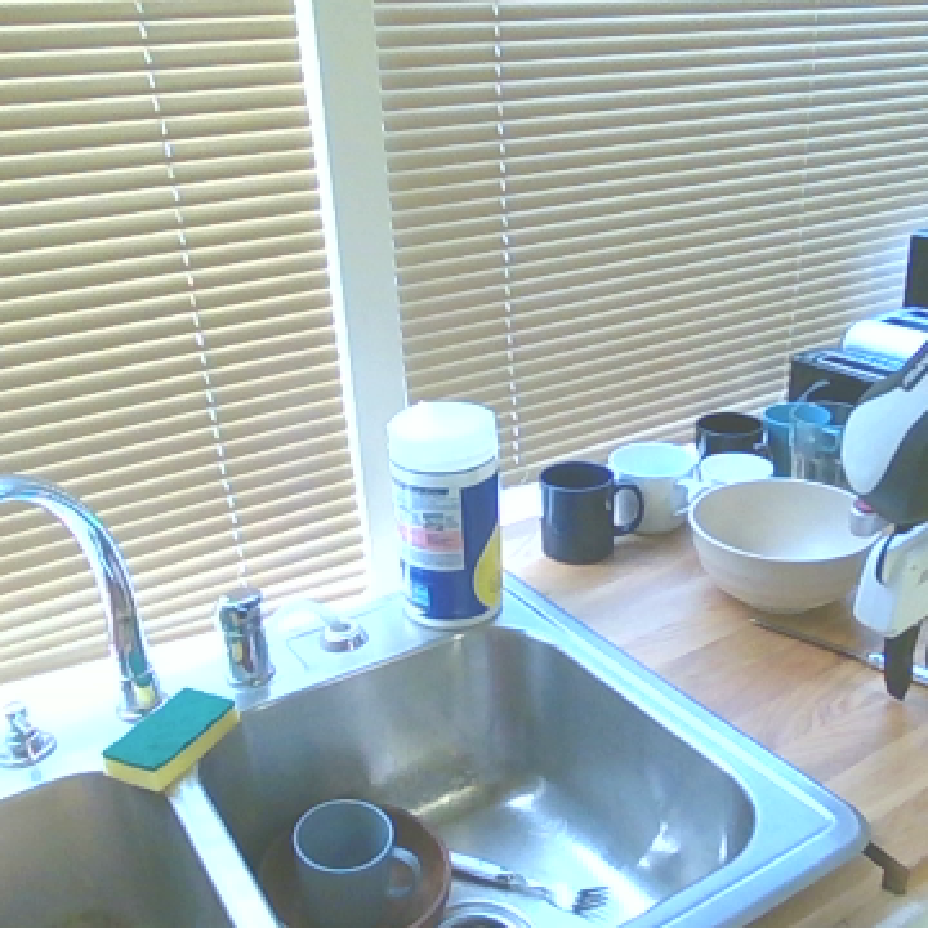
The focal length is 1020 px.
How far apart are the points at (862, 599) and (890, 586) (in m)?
0.029
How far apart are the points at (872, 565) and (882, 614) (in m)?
0.039
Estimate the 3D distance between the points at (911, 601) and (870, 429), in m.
0.193
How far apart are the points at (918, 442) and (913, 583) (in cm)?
19.5
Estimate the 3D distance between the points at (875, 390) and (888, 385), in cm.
1.7
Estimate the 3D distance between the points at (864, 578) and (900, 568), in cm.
3.2
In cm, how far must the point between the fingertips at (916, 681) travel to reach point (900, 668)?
6.4
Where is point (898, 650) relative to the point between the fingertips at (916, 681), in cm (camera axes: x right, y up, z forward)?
-4.0, 3.7, -5.7
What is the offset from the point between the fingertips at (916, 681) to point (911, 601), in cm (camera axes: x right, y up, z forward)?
-5.1, 8.4, -10.8
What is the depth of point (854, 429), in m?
0.703
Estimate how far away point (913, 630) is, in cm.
84.3
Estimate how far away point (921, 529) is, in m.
0.804
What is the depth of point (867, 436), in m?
0.687
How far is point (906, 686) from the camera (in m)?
0.874
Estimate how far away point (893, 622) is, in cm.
79.7
